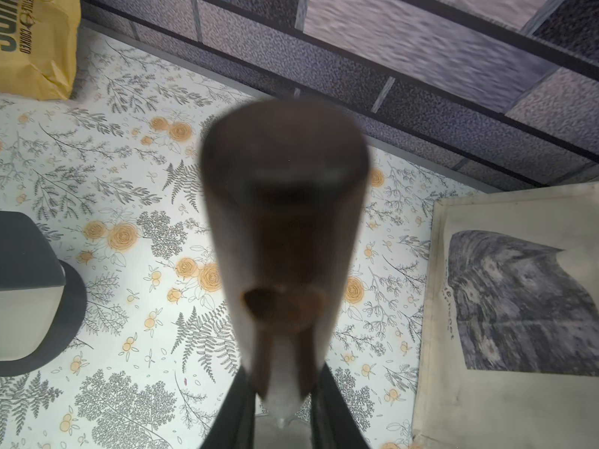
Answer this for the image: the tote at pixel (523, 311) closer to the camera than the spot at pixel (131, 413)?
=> Yes
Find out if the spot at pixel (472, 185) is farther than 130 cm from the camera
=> No
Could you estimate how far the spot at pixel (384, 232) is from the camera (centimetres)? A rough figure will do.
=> It's about 45 cm away.
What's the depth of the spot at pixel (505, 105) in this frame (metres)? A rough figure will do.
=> The depth is 0.43 m.
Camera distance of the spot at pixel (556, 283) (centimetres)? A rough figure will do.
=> 24 cm from the camera.
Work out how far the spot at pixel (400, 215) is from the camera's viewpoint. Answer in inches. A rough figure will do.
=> The camera is 19 in from the spot at pixel (400, 215).
